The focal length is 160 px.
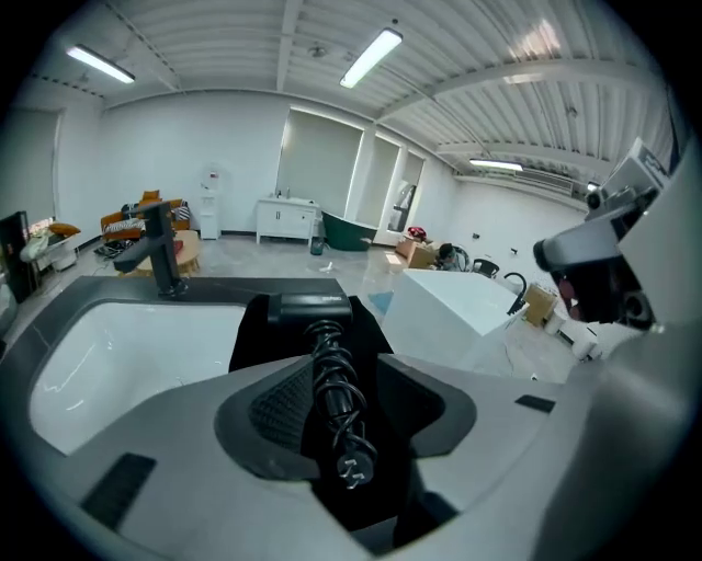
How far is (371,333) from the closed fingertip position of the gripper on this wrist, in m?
0.188

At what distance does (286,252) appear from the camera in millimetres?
2608

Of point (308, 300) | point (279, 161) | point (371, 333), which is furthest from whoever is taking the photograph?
point (279, 161)

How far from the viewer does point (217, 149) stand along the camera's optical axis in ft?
6.594

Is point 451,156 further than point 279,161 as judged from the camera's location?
Yes

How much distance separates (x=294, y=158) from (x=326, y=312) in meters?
3.565

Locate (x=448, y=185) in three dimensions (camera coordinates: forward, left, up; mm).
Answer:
(4218, -3022, 2768)

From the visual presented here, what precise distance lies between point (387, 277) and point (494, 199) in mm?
4116

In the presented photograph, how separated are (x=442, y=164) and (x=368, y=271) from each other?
409.7cm

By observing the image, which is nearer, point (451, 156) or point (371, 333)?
point (371, 333)

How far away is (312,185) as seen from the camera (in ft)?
10.143

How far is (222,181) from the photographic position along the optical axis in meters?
2.306

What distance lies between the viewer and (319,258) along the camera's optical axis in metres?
2.692

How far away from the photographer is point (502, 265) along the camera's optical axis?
341.3 centimetres

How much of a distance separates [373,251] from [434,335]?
298.8 cm

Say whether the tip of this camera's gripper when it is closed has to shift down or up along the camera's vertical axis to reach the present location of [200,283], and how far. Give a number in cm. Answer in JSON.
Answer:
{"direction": "up", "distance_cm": 3.8}

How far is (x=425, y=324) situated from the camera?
1025 millimetres

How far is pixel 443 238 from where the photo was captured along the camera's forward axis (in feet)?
16.589

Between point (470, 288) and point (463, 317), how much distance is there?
59.7 centimetres

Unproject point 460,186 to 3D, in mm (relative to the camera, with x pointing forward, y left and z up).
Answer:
(4370, -3603, 2908)

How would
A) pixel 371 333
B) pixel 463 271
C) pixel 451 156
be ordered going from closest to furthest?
pixel 371 333, pixel 463 271, pixel 451 156

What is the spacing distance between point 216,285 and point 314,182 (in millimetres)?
3401

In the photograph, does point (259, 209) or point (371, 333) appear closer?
point (371, 333)

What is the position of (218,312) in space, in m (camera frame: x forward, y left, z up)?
(0.272, 0.253, -0.071)

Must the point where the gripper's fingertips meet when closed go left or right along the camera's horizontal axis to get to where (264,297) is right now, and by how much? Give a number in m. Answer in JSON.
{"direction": "left", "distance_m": 0.170}

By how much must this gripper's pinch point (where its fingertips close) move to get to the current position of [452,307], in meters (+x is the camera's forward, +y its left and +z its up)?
(0.762, -0.602, -0.127)

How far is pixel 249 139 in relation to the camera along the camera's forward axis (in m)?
2.175
